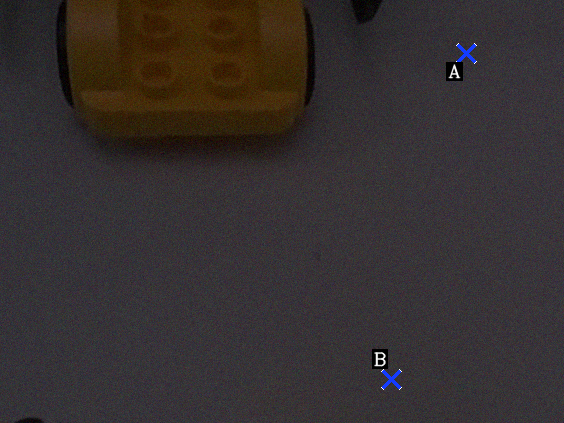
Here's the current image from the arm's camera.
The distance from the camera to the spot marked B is 14.0 centimetres.
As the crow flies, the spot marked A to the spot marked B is 11.3 centimetres.
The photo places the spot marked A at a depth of 20.1 centimetres.
